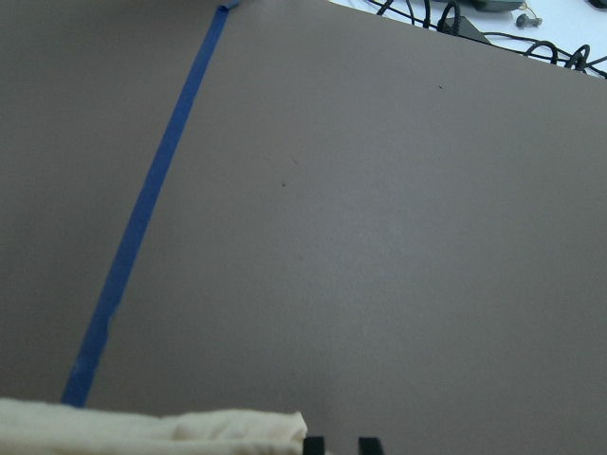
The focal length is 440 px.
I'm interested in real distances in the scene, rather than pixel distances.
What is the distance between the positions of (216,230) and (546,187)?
0.798 ft

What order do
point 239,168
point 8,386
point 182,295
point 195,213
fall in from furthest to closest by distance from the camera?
1. point 239,168
2. point 195,213
3. point 182,295
4. point 8,386

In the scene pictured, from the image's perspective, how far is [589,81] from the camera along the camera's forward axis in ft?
1.372

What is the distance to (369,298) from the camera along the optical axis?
243 mm

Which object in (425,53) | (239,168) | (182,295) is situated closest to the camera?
(182,295)

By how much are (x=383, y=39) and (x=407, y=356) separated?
27.7cm

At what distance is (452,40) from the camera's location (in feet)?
1.324

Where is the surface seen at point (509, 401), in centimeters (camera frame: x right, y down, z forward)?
(10.7, 9.1, 22.8)

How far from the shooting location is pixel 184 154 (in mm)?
269

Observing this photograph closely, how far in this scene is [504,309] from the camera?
0.846ft

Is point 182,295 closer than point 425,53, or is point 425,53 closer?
point 182,295

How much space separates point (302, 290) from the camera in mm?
237

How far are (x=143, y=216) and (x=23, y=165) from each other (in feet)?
0.239

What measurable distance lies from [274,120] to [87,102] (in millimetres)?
118

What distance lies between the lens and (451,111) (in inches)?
13.69

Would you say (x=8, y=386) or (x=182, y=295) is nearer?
(x=8, y=386)

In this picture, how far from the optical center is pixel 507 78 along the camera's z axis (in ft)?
1.279

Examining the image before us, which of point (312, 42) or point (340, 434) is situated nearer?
point (340, 434)

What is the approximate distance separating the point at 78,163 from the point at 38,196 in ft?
0.094

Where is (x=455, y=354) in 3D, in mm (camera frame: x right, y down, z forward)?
(81, 69, 236)

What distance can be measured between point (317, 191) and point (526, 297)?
5.63 inches

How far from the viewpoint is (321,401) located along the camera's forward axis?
0.681 feet

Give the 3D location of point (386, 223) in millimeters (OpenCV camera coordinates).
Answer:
(51, -2, 274)
